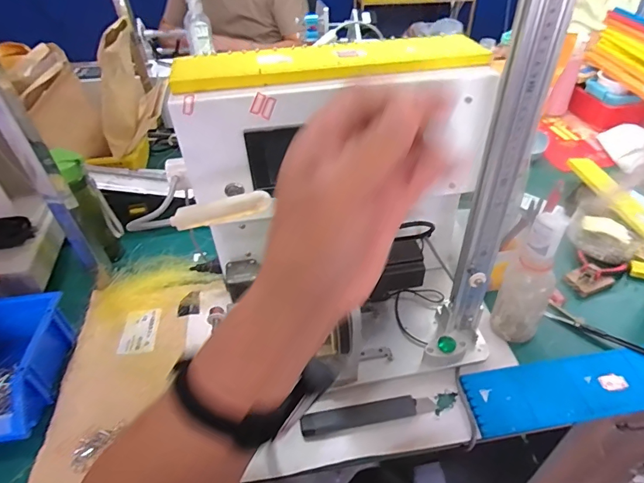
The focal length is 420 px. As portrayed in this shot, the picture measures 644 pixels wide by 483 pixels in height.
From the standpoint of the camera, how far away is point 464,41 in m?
0.507

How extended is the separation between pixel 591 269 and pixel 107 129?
38.71 inches

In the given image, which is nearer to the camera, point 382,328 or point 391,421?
point 391,421

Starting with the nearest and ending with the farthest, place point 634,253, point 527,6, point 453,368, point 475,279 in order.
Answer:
point 527,6 < point 475,279 < point 453,368 < point 634,253

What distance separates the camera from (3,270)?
27.32 inches

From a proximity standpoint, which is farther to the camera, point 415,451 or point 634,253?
point 634,253

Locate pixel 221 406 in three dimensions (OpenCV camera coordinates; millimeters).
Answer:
(-58, 96, 249)

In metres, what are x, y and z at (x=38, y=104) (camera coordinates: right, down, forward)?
(-0.527, -0.256, 0.820)

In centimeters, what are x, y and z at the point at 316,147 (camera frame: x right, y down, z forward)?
(-0.2, -4.9, 21.9)

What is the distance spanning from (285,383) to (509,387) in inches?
15.37

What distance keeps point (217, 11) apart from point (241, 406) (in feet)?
5.792

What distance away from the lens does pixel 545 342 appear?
1.951 feet

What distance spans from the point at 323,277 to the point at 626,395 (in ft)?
1.725

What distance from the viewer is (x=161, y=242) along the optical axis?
820mm

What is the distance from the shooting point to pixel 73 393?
0.591 metres

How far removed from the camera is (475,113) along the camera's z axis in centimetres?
47.2

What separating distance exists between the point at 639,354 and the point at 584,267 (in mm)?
161

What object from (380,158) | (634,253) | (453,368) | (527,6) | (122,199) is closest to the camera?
(380,158)

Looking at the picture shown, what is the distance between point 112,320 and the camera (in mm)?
678

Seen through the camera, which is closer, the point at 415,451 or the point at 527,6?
the point at 527,6

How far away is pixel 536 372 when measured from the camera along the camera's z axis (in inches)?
21.51

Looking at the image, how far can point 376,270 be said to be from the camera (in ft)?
0.802

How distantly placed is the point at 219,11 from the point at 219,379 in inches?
69.07
